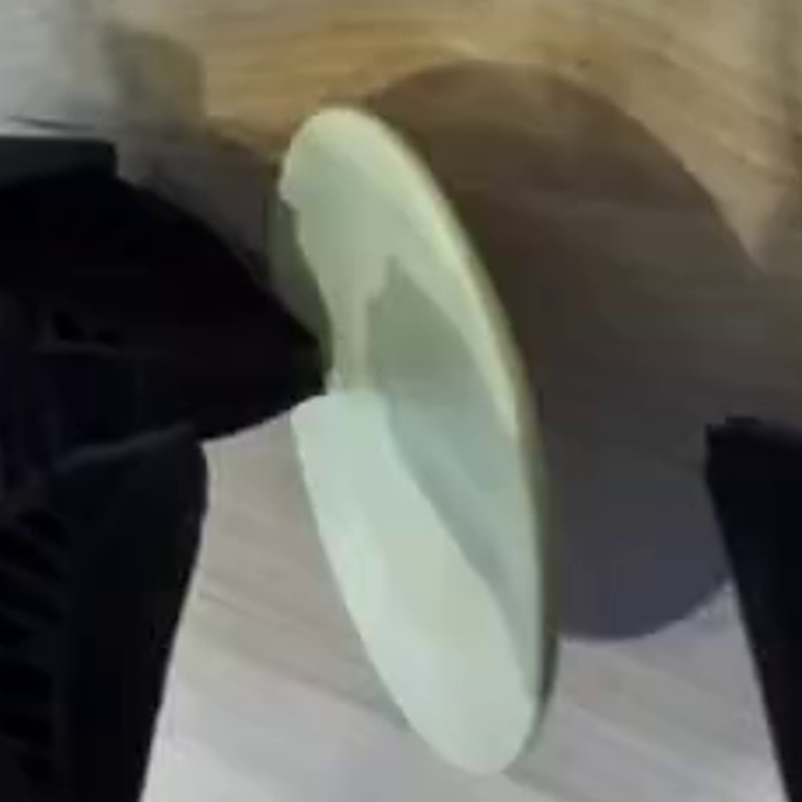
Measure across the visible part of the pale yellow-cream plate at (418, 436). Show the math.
True span ≈ 11.0 cm
Edges: (358, 115), (477, 770)
Span in the image = √((477 − 358)² + (770 − 115)²) = 666 px
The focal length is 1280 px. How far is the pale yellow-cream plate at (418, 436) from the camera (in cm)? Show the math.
Distance = focal length × true span / span in the image = 1280 × 11.0 / 666 = 21.1 cm
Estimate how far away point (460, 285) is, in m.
0.175
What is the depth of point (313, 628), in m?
0.306
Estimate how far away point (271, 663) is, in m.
0.324
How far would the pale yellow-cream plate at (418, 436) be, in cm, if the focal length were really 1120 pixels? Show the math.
Distance = focal length × true span / span in the image = 1120 × 11.0 / 666 = 18.5 cm
